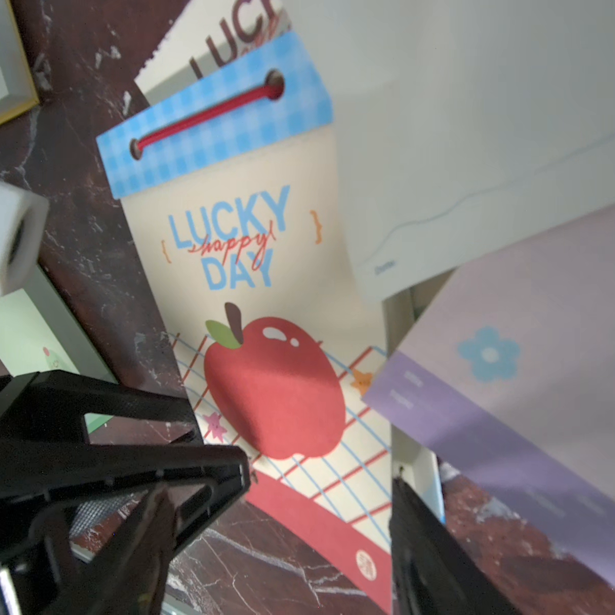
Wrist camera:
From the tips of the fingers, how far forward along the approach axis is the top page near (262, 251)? Approximately 0.036 metres.
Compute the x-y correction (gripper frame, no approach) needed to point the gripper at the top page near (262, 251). Left: 0.005 metres, then up: 0.055 metres.
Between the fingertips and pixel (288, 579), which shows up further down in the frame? Pixel (288, 579).
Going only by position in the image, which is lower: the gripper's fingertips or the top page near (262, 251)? The gripper's fingertips.
